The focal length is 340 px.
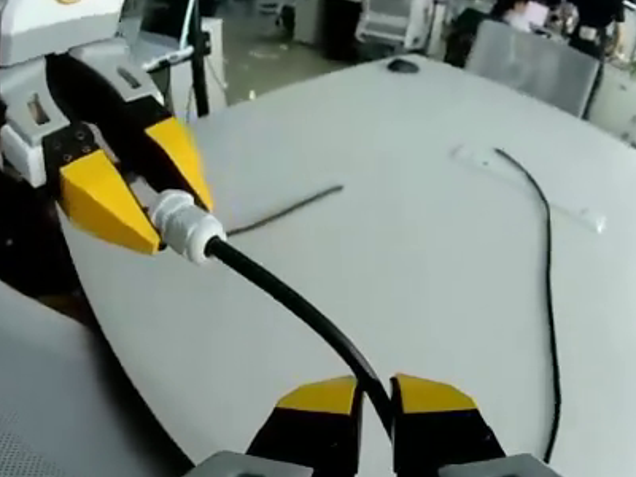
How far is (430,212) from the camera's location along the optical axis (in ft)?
1.45

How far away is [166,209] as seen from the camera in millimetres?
120

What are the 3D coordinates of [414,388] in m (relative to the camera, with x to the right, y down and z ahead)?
(0.028, 0.047, 0.094)

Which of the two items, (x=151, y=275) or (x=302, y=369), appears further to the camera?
(x=151, y=275)

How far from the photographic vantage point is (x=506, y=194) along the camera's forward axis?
475mm

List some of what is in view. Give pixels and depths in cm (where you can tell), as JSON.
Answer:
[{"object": "white power strip", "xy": [517, 178], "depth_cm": 50.9}, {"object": "black cable", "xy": [302, 306]}, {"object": "white cable gland", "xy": [182, 223]}]

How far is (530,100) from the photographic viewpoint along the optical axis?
32.82 inches

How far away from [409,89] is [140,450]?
896 mm

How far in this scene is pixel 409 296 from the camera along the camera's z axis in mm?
346

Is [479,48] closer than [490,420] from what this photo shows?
No

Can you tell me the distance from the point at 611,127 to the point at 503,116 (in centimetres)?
256.6

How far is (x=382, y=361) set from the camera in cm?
29.3

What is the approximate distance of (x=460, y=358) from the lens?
290 mm

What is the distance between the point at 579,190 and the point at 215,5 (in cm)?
534.0

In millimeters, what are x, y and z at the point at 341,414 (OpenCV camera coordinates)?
(5, 46, 80)

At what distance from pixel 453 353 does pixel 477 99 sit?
749 millimetres

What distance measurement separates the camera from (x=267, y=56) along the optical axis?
3.24 metres

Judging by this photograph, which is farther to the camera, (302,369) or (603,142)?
(603,142)
